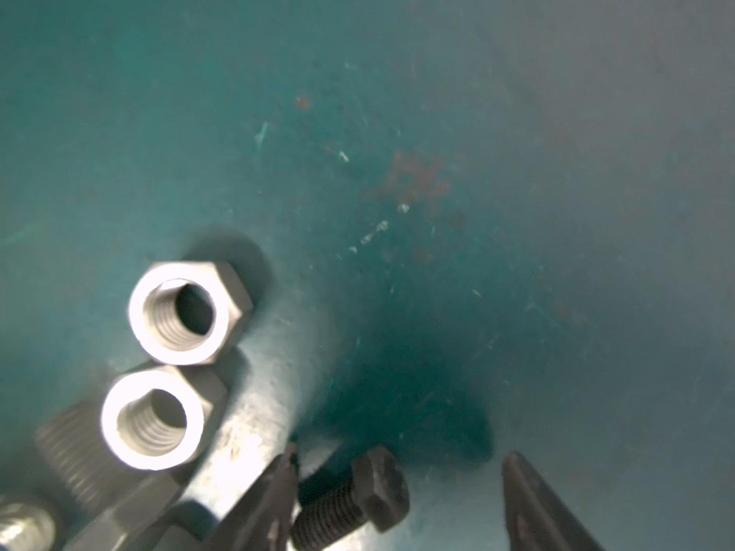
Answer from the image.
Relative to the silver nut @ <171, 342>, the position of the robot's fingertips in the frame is lower.
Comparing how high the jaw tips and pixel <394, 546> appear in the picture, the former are higher.
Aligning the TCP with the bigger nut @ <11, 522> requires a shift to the left.
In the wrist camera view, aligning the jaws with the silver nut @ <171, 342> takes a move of 5.6 cm left and 3.7 cm up.
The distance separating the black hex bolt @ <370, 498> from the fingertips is 1.1 cm.
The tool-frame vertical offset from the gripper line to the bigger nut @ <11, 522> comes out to 0.4 cm down.
